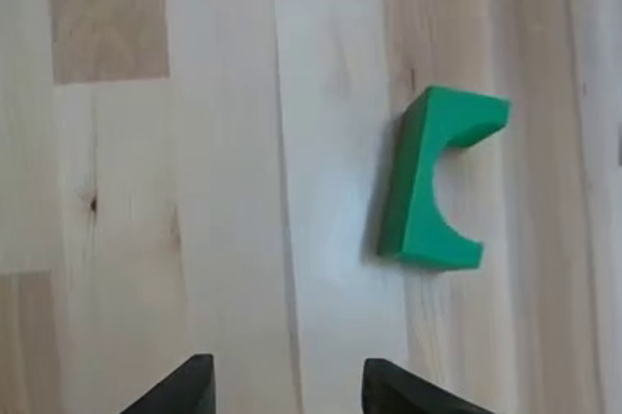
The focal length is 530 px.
Is the green arch block seen at 413,187 neither right of the centre nor in the exact middle of the photo? Answer: no
Suppose the lens faces north horizontally: is the green arch block seen at 413,187 more to the east or west of the image centre? Answer: east
